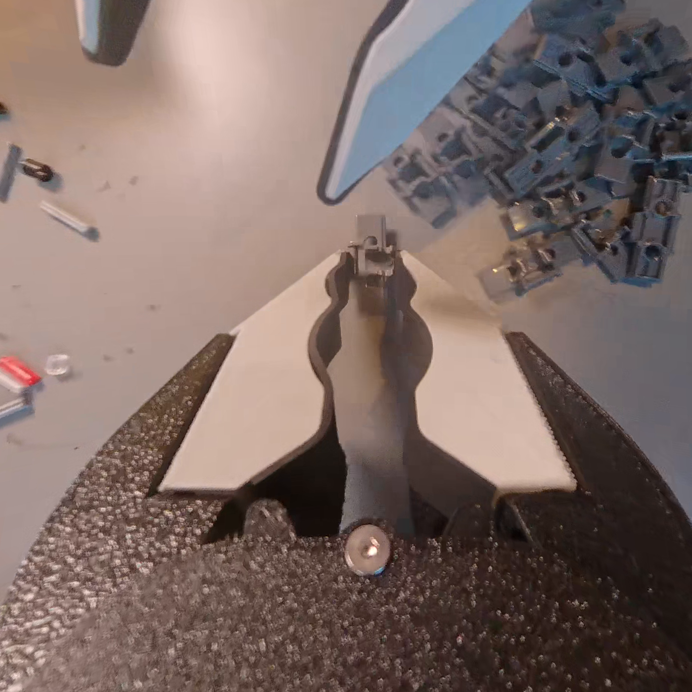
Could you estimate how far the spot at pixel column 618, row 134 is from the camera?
12.6 cm

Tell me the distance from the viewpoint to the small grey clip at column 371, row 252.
14.8 cm

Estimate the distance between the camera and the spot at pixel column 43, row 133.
17.4 cm

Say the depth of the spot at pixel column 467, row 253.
15.0 cm

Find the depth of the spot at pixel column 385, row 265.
14.8 cm

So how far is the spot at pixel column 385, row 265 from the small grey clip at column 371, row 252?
0.7 cm

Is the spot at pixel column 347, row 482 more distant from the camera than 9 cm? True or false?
true

